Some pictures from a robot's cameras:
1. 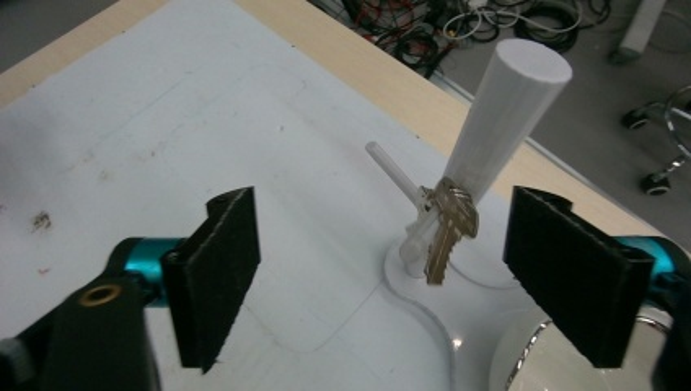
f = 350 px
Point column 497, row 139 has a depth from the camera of 106 mm.
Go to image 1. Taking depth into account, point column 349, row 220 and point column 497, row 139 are 240 mm apart.
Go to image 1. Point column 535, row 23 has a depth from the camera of 1272 mm.
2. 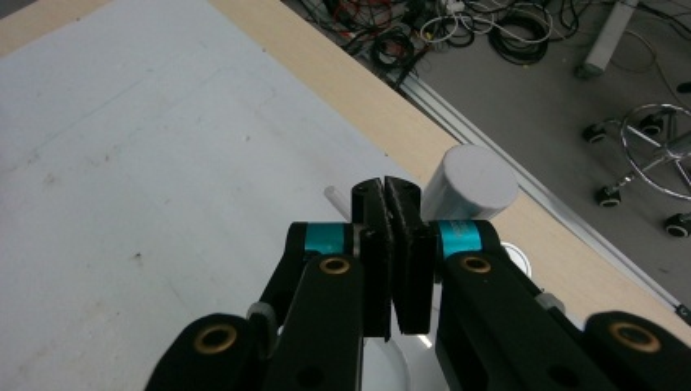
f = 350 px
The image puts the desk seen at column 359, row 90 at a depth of 409 mm.
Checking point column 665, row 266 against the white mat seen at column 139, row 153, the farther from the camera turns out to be point column 665, row 266.
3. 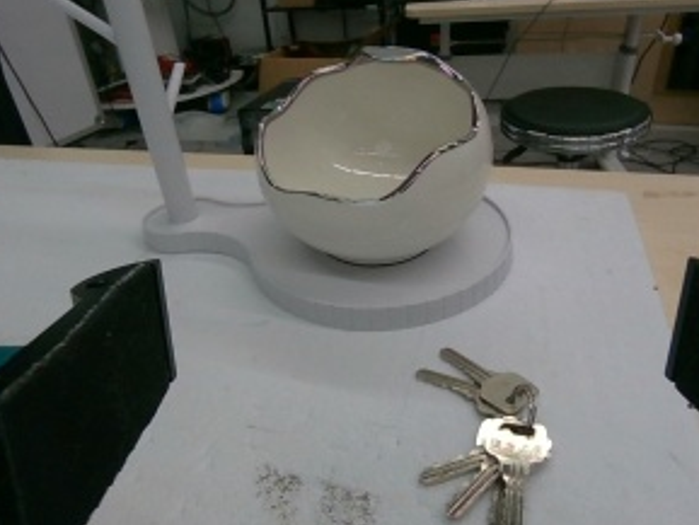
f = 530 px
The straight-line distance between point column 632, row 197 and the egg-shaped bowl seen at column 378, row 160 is 228 mm.
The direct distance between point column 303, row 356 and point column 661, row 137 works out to 2469 mm.
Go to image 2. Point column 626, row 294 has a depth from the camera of 348 mm.
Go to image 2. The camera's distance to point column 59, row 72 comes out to 398 mm.
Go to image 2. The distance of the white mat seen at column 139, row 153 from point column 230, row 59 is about 148 mm.
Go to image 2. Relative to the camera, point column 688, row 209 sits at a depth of 1080 mm.
